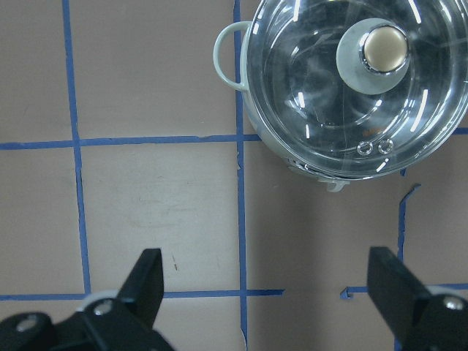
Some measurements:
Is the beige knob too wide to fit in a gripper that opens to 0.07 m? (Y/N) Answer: N
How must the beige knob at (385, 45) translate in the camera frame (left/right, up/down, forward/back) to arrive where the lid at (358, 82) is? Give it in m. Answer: left 0.015, down 0.025 and forward 0.022
